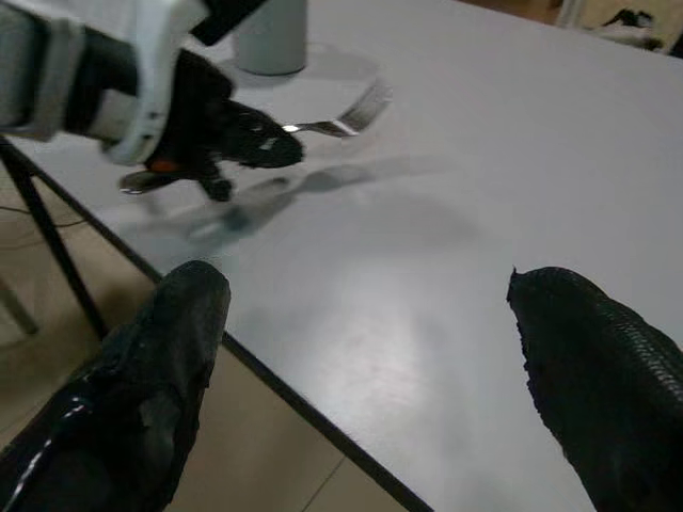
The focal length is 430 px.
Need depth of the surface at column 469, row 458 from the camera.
About 180 mm.
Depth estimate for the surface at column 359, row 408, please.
About 195 mm.
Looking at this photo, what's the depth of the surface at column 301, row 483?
About 794 mm.
